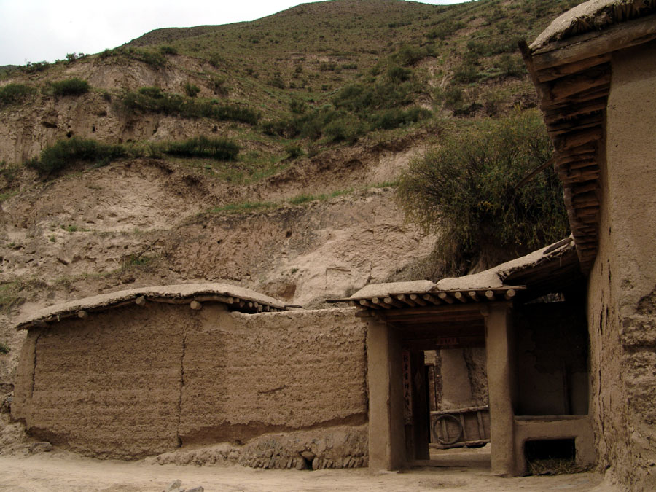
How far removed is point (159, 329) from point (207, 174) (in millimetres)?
17267

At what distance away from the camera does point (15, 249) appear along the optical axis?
2456cm

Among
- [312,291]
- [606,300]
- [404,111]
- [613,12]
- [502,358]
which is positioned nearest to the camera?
[613,12]

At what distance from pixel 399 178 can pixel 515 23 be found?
926 inches

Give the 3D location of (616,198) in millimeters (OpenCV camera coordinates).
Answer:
(2558, -420, 5531)

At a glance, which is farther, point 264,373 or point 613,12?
point 264,373

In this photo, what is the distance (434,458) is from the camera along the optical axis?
40.7 feet

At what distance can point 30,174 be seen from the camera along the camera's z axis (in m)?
30.2

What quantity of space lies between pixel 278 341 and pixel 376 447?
246cm

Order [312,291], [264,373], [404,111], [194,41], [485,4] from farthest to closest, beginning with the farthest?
[194,41], [485,4], [404,111], [312,291], [264,373]

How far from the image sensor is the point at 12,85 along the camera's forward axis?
3550cm

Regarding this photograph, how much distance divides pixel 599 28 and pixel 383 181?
18.6 metres

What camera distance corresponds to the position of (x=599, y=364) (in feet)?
24.9

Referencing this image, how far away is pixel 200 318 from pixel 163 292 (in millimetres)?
832

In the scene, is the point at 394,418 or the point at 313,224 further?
the point at 313,224

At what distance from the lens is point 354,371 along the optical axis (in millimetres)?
9969

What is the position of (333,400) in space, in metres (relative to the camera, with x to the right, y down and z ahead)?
(0.09, 2.47, 9.96)

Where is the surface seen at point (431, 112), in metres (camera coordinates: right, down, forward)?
(4.77, -6.12, 28.61)

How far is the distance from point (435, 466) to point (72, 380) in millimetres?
6951

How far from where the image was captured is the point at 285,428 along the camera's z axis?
1021 centimetres

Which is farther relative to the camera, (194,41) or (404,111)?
(194,41)

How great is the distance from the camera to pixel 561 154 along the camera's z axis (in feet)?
21.0

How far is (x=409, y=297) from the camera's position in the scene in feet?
29.6
